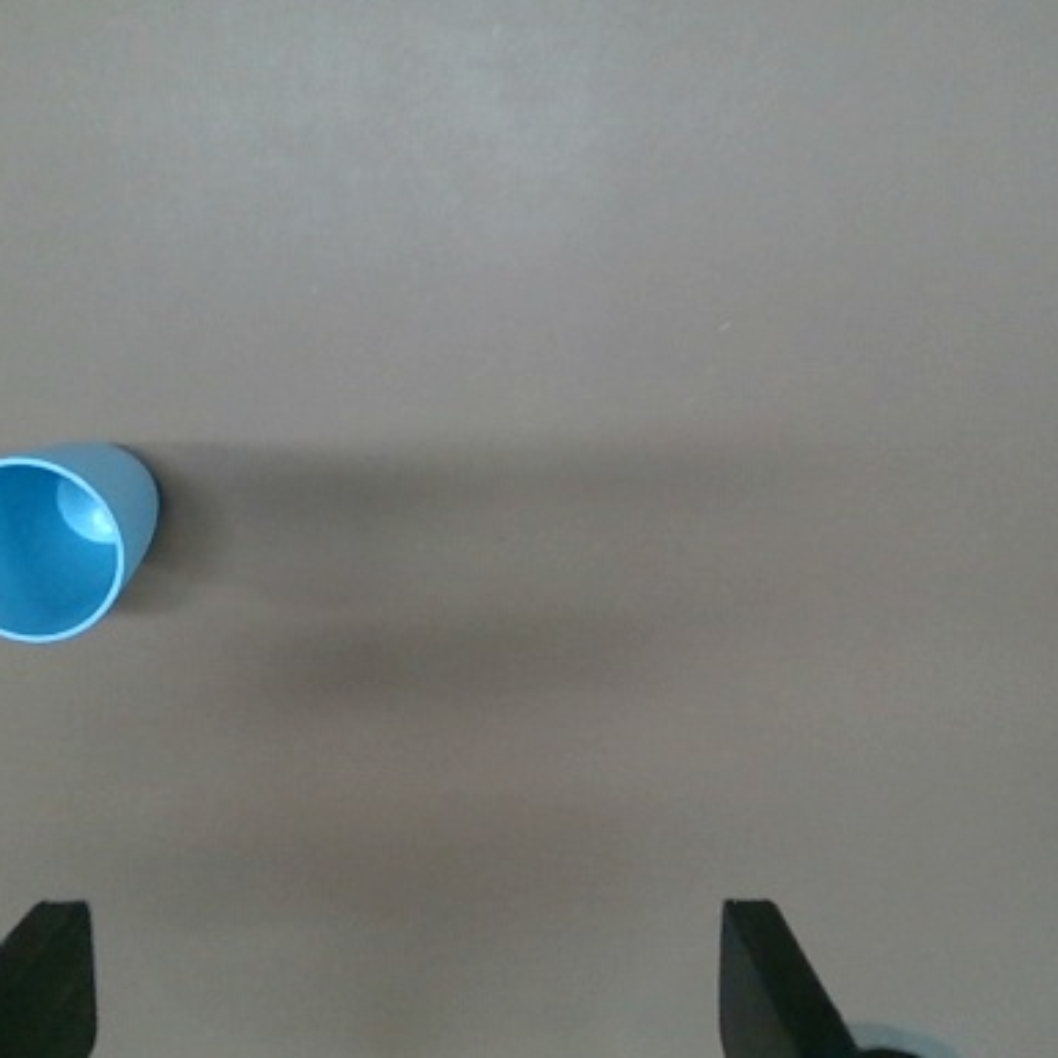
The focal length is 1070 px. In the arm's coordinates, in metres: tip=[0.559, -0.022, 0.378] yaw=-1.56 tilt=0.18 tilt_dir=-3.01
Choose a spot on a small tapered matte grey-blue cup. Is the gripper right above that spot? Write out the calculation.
Small tapered matte grey-blue cup: at (45, 529)
Where the gripper would land: (438, 444)
Gap right in the picture ≈ -0.191 m
Gap up in the picture ≈ -0.033 m
Picture right, in the arm's axes = (cos(yaw), sin(yaw)) = (cos(-1.56), sin(-1.56)) = (0.011, -1.000)
Picture up, in the arm's axes = (-sin(yaw), cos(yaw)) = (1.000, 0.011)
Move = gap right × picture right + gap up × picture up = -0.191 × (0.011, -1.000) + (-0.033) × (1.000, 0.011) = (-0.035, 0.191) m
Target = tip + move = (0.559, -0.022) + (-0.035, 0.191) = (0.524, 0.169) m
Distance to move = √((-0.035)² + 0.191²) = 0.194 m
Lined up (within 0.02 m)? 0.194 ≥ 0.02, so no
